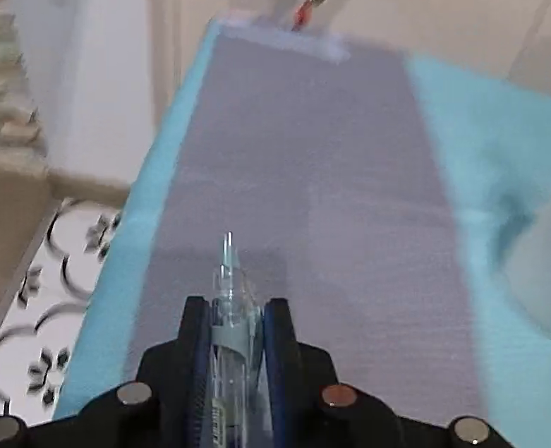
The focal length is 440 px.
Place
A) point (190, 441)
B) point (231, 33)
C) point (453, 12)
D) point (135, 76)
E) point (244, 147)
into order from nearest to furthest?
point (190, 441)
point (244, 147)
point (231, 33)
point (453, 12)
point (135, 76)

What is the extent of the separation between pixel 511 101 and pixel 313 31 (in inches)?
7.73

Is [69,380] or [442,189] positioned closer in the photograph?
[69,380]

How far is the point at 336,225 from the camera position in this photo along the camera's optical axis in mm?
228

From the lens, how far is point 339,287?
206mm

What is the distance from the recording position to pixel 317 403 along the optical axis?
0.257ft

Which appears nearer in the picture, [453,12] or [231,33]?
[231,33]

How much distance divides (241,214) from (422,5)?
1.545ft

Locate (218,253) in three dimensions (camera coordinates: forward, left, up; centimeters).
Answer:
(20.6, 2.7, -1.4)

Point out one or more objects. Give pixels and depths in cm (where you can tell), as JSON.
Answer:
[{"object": "worktop", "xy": [311, 180], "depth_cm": 24.5}, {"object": "clear pale-blue pen", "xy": [230, 420]}]

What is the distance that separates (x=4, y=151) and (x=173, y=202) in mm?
870

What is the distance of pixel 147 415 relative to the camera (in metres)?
0.072

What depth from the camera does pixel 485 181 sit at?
0.271 metres

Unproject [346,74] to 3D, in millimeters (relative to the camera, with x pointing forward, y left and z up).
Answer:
(323, -57, 116)

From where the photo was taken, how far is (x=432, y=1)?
0.509 m

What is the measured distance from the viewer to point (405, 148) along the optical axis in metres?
0.277

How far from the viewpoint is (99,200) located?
84.4 cm

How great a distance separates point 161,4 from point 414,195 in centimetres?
47.6
